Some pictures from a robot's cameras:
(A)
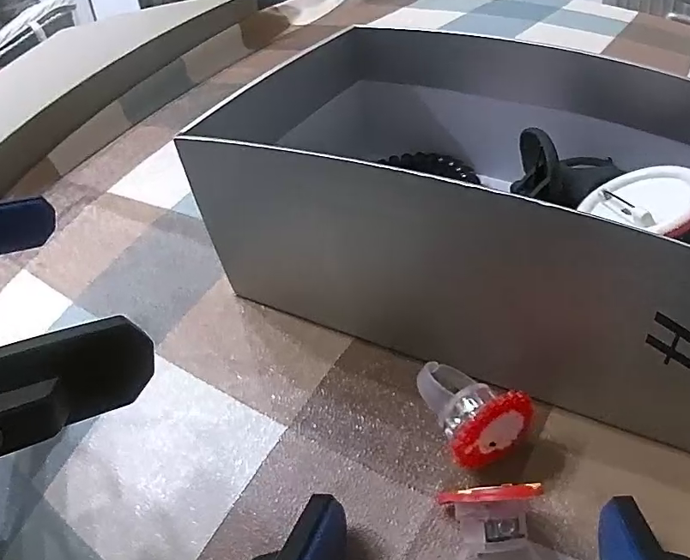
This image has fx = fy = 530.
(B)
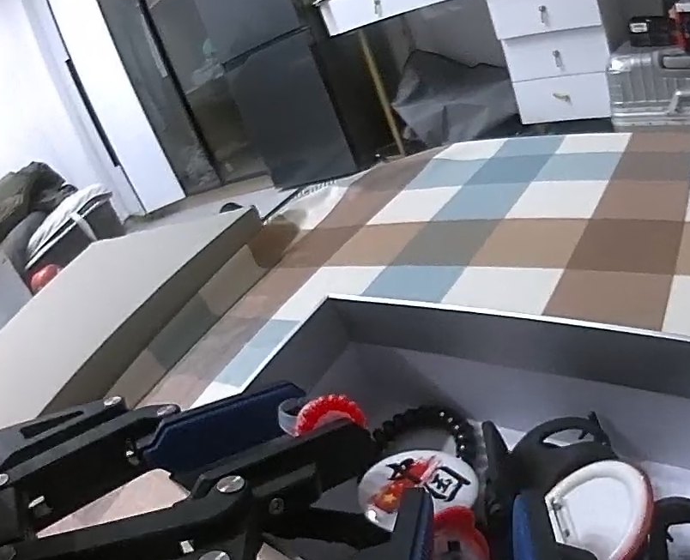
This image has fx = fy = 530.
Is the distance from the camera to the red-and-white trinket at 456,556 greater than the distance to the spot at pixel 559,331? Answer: No.
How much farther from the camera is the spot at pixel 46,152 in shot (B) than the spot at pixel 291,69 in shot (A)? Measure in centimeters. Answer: 274.0 cm.
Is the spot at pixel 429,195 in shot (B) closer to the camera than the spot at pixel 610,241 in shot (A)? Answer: No.
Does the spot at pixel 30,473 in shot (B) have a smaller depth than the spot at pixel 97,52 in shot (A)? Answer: Yes.
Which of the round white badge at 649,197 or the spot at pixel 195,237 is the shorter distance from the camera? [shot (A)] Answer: The round white badge at 649,197.
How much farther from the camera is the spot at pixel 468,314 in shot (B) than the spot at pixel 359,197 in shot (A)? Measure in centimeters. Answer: 5.3 cm.
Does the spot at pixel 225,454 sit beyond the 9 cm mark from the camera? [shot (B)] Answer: Yes.
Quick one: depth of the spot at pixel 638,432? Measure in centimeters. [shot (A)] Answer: 11.7 cm.
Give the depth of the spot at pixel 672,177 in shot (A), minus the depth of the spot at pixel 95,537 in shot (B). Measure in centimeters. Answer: 2.6 cm.
